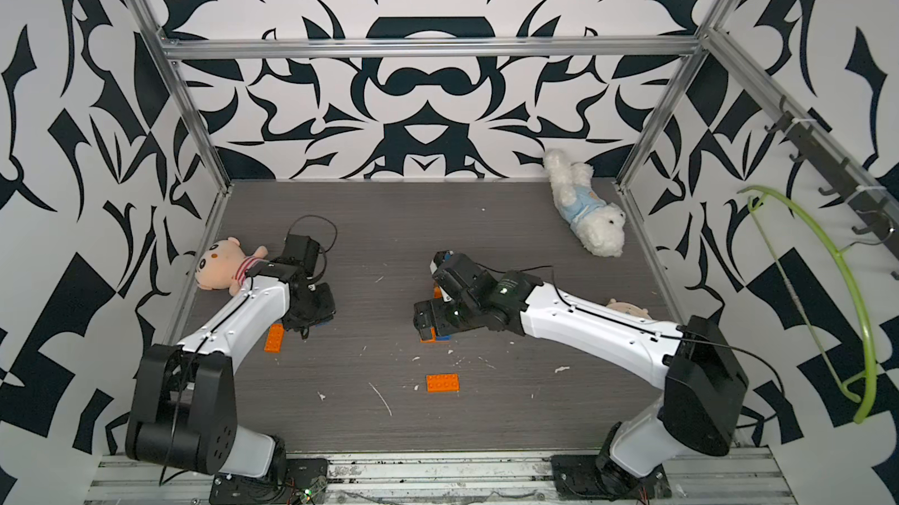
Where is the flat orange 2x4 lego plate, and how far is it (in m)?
(435, 381), 0.860 m
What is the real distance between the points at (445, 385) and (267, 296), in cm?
44.8
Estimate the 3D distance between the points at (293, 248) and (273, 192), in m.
0.582
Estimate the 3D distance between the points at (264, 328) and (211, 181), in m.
0.803
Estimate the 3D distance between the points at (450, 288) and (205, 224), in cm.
83.9
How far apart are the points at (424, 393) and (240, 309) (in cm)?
46.2
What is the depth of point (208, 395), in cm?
47.1
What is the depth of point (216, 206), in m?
1.240
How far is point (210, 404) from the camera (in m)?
0.428
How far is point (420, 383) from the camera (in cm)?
86.3
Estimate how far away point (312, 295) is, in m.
0.762
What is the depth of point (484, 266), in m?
0.784
